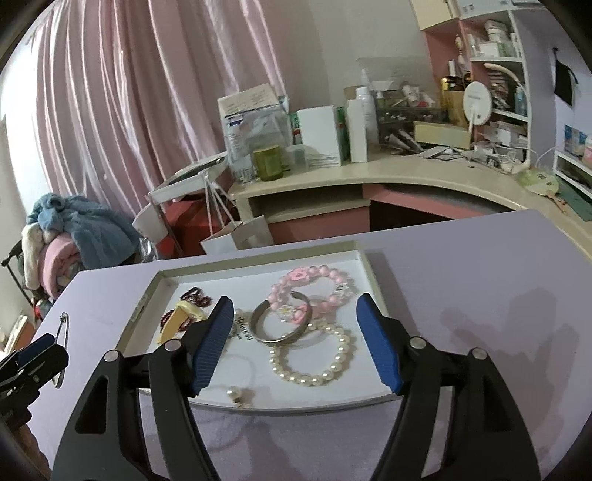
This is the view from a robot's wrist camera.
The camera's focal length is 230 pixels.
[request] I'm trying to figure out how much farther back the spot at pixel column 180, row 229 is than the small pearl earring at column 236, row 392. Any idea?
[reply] About 19.6 in further away.
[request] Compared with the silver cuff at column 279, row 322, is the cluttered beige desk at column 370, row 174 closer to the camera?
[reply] No
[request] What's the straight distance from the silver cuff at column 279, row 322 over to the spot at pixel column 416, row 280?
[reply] The distance is about 6.3 in.
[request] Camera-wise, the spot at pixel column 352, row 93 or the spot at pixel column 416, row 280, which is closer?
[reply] The spot at pixel column 416, row 280 is closest.
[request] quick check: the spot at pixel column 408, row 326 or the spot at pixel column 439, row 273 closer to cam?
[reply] Looks like the spot at pixel column 408, row 326.
